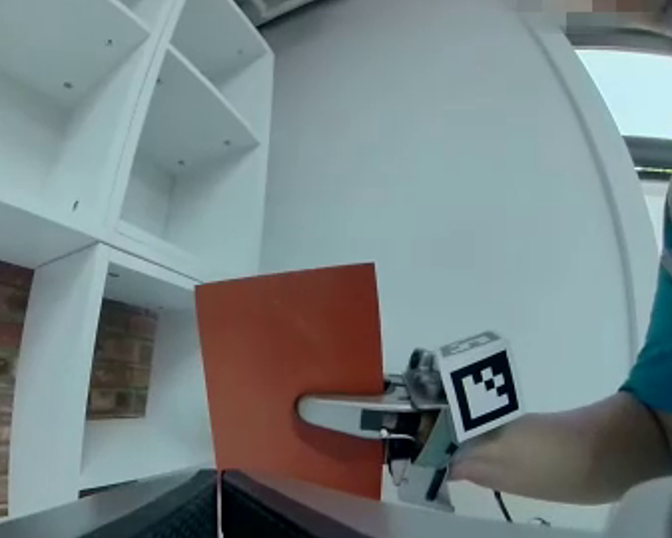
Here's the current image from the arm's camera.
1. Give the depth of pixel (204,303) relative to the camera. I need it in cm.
Approximately 26.0 centimetres.
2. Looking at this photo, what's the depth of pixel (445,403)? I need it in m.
Approximately 0.236 metres.
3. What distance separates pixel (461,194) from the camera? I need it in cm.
Approximately 80.9 centimetres.
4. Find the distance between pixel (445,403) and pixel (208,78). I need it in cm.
Approximately 88.6 centimetres.
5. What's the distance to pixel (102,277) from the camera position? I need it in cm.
Approximately 24.4 centimetres.
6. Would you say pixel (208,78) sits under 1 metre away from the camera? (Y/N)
Y.
